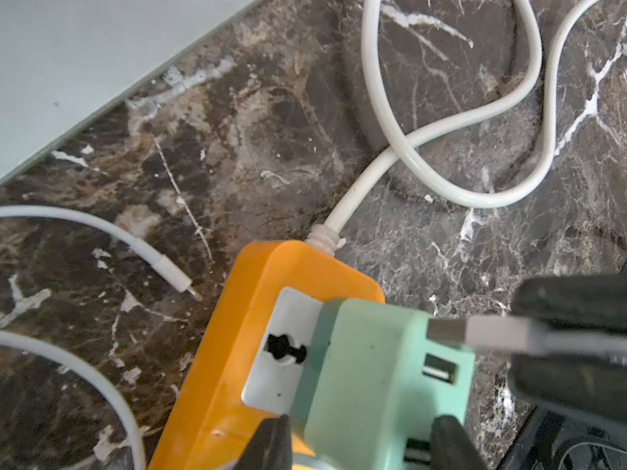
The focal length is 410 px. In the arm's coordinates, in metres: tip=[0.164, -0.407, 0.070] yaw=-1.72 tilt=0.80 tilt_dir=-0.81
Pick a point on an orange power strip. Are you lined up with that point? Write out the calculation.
Orange power strip: at (214, 400)
Spot straight below the gripper: (355, 439)
Gap right in the picture ≈ -0.024 m
Gap up in the picture ≈ 0.004 m
Picture right, in the arm's axes = (cos(yaw), sin(yaw)) = (cos(-1.72), sin(-1.72)) = (-0.149, -0.989)
Picture up, in the arm's axes = (-sin(yaw), cos(yaw)) = (0.989, -0.149)
Move = gap right × picture right + gap up × picture up = -0.024 × (-0.149, -0.989) + 0.004 × (0.989, -0.149) = (0.008, 0.023) m
New position = tip + move = (0.164, -0.407) + (0.008, 0.023) = (0.172, -0.384) m
Distance to move = √(0.008² + 0.023²) = 0.024 m
Lined up (within 0.02 m)? 0.024 ≥ 0.02, so no
